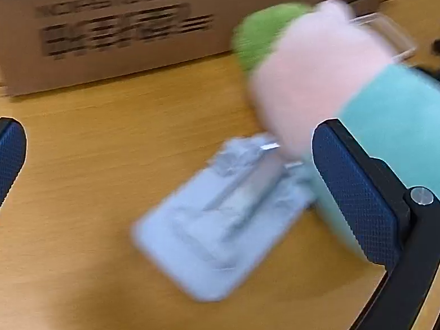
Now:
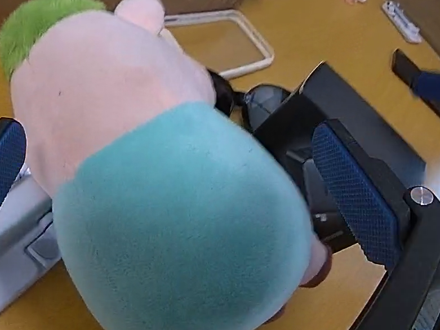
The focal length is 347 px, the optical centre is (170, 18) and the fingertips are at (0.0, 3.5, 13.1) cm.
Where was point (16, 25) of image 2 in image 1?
[252, 30]
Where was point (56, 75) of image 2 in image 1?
[305, 59]
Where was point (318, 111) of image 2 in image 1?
out of view
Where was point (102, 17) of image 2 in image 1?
[320, 15]
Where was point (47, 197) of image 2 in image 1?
[284, 164]
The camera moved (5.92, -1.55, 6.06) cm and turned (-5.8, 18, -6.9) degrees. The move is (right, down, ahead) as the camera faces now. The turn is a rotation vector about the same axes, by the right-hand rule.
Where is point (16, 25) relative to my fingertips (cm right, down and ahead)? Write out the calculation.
Match in image 1: (252, 30)
Lens distortion: too large to triangulate
Depth ≈ 15.1 cm
Right of the camera ≈ -7.2 cm
Down from the camera ≈ 0.3 cm
From the fingertips = (right, down, depth) - fingertips = (-7.2, 0.3, 15.1) - (0.0, 3.5, 13.1) = (-7.2, -3.2, 2.0) cm
Is that point where the fingertips would close? no
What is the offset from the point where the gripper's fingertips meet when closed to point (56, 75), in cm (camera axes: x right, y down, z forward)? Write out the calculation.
Match in image 1: (305, 59)
Lens distortion: too large to triangulate
Depth ≈ 12.8 cm
Right of the camera ≈ -4.4 cm
Down from the camera ≈ 2.2 cm
From the fingertips = (right, down, depth) - fingertips = (-4.4, 2.2, 12.8) - (0.0, 3.5, 13.1) = (-4.4, -1.3, -0.3) cm
Is that point where the fingertips would close? maybe
